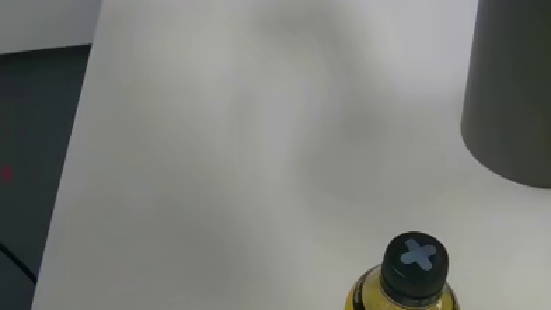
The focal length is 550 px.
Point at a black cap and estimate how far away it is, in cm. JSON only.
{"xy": [410, 267], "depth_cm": 25.6}
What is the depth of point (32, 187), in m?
1.620
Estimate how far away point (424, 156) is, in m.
0.600
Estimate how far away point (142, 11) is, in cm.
80.7
